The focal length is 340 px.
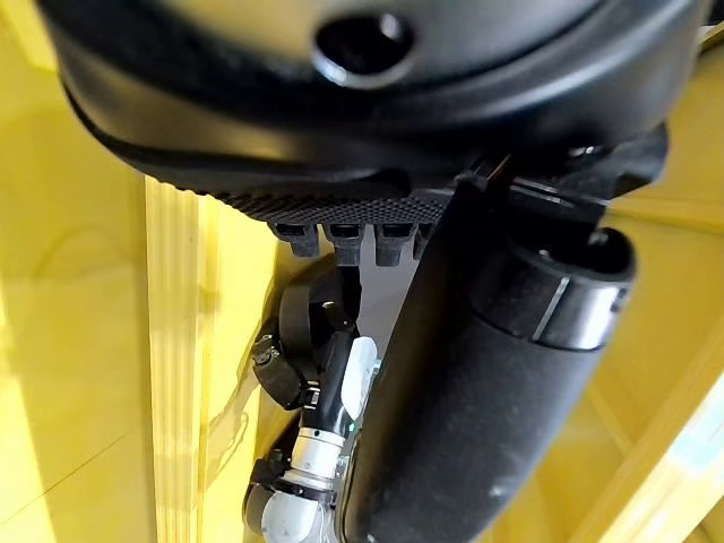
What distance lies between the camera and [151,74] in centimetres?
4.6

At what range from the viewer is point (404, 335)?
2.95 inches

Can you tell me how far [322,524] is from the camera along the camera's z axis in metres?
0.34

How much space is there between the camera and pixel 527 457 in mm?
72

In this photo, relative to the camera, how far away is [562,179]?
2.19 inches

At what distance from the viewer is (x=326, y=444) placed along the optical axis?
1.120 feet

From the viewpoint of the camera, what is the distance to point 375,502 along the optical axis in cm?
8.7

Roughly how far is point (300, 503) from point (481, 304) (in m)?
0.36

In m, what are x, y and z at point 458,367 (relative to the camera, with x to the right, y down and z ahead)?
(0.016, 0.015, 0.065)

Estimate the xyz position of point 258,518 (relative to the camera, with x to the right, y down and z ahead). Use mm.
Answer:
(-125, 244, 361)

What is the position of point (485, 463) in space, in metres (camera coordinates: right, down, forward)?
(0.023, 0.038, 0.073)

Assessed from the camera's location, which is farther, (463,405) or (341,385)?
(341,385)

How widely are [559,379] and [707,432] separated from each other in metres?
0.27

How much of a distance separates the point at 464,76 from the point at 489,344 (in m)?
0.04

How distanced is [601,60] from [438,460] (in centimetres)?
7.5

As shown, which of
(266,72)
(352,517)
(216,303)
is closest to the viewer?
(266,72)

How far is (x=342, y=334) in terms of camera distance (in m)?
0.37

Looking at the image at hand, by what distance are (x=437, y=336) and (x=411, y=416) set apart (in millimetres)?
20

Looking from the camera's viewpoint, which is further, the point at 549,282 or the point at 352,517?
the point at 352,517

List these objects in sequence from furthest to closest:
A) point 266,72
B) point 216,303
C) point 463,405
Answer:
1. point 216,303
2. point 463,405
3. point 266,72

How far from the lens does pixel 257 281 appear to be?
1.159ft

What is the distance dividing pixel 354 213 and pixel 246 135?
0.05m
